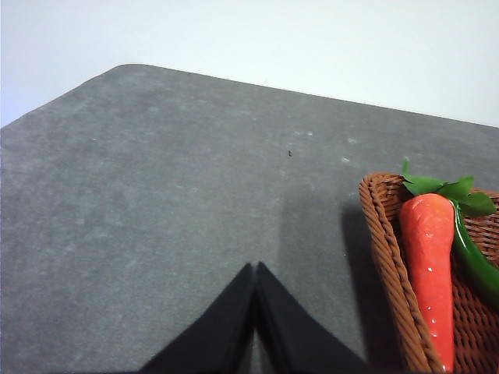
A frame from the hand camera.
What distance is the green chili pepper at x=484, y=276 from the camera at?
0.28m.
